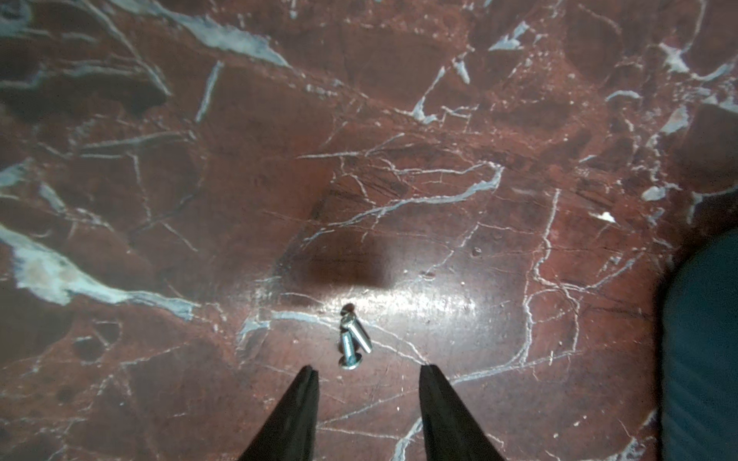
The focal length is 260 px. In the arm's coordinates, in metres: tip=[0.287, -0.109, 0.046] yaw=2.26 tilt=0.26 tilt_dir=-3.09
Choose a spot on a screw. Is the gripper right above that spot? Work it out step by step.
Screw: at (349, 360)
Going straight down, the gripper lands at: (358, 323)
Gap right in the image ≈ -0.005 m
Gap up in the image ≈ -0.019 m
Image right, in the arm's axes = (cos(yaw), sin(yaw)) = (cos(2.26), sin(2.26)) = (-0.636, 0.772)
Image up, in the arm's axes = (-sin(yaw), cos(yaw)) = (-0.772, -0.636)
Move = gap right × image right + gap up × image up = -0.005 × (-0.636, 0.772) + (-0.019) × (-0.772, -0.636) = (0.018, 0.008) m
Target = tip + move = (0.287, -0.109) + (0.018, 0.008) = (0.305, -0.101) m
Length of the move = √(0.018² + 0.008²) = 0.01970 m
Lined up (within 0.02 m)? 0.01970 < 0.02, so yes
